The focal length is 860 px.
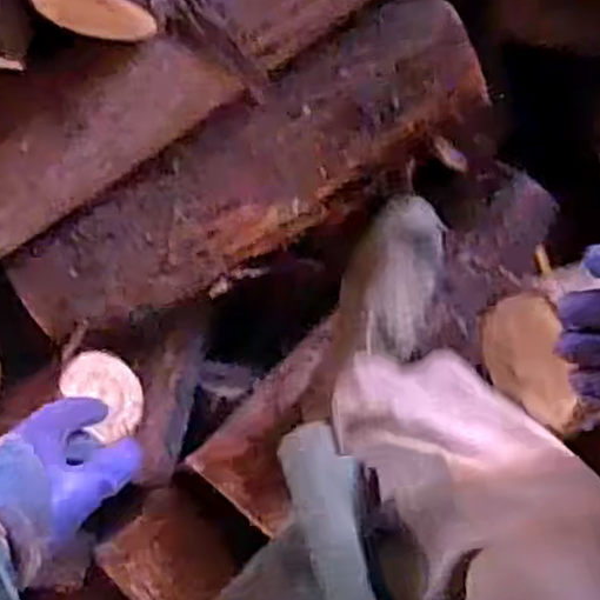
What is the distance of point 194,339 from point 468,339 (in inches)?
12.27

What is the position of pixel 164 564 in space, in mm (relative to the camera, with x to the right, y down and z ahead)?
(-161, 313, 997)

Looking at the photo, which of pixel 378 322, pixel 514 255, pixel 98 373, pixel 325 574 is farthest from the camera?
pixel 514 255

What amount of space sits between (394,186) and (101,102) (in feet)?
0.973

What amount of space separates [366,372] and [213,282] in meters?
0.218

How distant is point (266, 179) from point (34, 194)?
0.222 meters

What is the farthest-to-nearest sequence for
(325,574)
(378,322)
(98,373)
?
(98,373) → (378,322) → (325,574)

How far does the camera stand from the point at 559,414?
78.5cm

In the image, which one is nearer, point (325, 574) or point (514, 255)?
point (325, 574)

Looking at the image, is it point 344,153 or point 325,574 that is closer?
point 325,574

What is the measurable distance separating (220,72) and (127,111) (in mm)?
94

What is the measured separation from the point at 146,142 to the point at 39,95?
104 millimetres

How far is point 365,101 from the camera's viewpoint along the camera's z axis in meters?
0.838

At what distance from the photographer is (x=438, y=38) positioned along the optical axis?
0.818m

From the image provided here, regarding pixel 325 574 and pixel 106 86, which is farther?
pixel 106 86

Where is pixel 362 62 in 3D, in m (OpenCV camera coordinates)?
(0.060, -0.224, 0.827)

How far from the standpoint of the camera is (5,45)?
28.74 inches

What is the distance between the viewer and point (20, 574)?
473 millimetres

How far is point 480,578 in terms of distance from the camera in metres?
0.465

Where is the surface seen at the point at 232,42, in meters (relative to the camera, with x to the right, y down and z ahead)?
(-0.063, -0.237, 0.808)

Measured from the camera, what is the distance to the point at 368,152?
0.857 meters

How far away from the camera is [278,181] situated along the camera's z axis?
2.807 ft

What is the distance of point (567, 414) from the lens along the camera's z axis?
0.780 m
